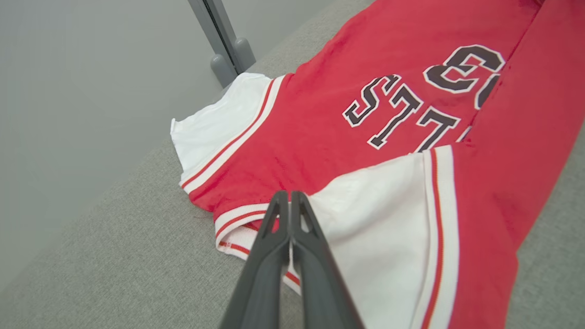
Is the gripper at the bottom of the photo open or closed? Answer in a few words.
It's closed
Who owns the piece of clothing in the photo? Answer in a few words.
Can't tell from the photo
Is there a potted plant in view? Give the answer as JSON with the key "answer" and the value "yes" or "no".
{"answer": "no"}
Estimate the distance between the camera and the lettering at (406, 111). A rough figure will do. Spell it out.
twenty-two centimetres
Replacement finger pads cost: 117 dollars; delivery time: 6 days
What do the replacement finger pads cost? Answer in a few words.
117 dollars
